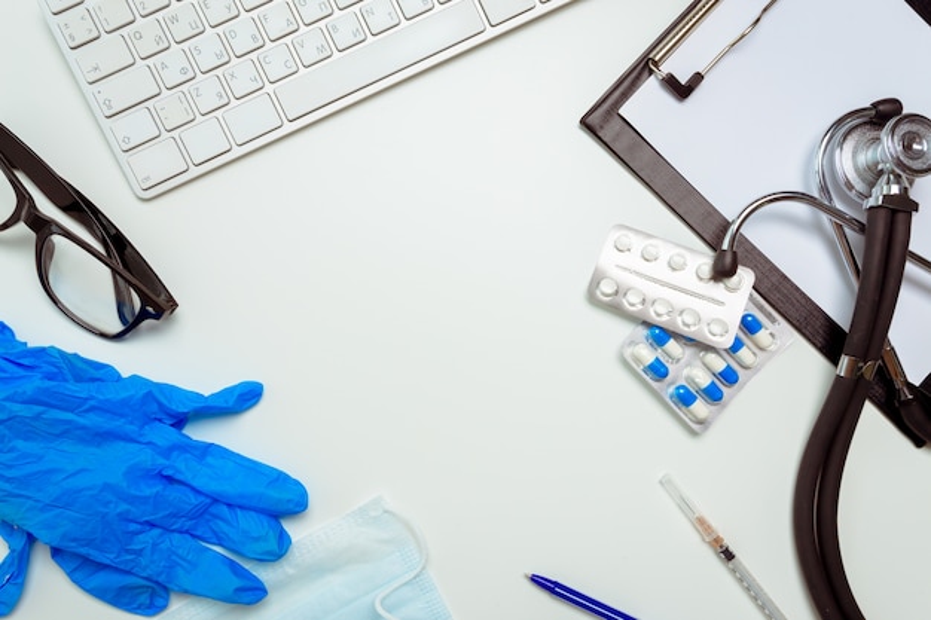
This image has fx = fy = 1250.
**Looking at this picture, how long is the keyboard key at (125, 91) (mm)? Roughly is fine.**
30

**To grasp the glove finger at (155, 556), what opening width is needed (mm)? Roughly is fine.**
26

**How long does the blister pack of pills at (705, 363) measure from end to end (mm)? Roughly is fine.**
77

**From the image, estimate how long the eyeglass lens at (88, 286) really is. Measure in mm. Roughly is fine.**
59

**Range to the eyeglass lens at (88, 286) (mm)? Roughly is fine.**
630

